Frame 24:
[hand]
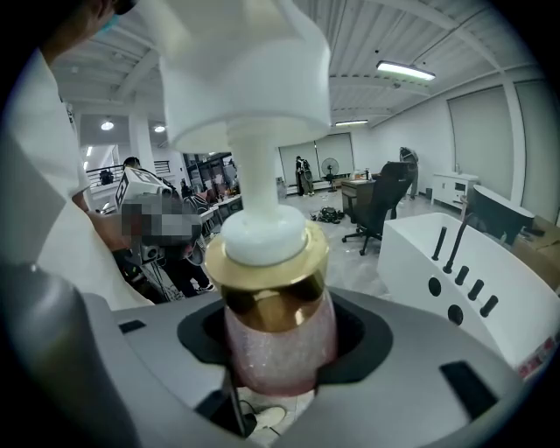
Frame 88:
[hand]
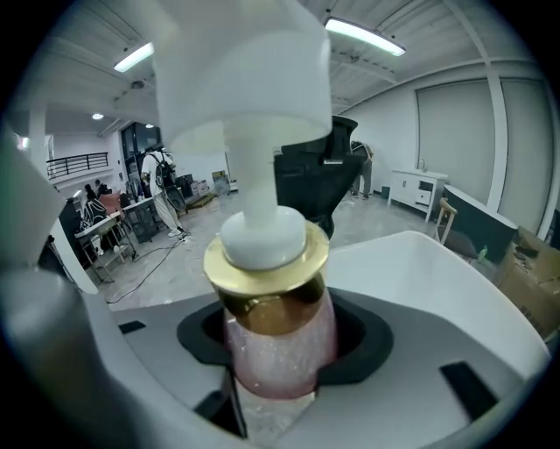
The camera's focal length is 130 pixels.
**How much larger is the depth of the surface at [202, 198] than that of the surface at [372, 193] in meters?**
1.04 meters

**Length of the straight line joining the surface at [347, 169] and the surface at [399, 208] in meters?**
2.55 meters

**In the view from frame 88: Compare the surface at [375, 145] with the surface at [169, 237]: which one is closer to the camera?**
the surface at [169, 237]

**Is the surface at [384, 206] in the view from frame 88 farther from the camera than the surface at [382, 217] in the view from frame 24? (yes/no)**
yes

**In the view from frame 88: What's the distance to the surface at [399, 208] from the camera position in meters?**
2.08 meters

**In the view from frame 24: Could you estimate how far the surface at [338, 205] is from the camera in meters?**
3.42 meters

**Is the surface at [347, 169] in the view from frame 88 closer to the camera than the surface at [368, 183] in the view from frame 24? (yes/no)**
yes

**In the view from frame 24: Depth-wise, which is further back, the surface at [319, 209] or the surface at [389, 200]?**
the surface at [319, 209]

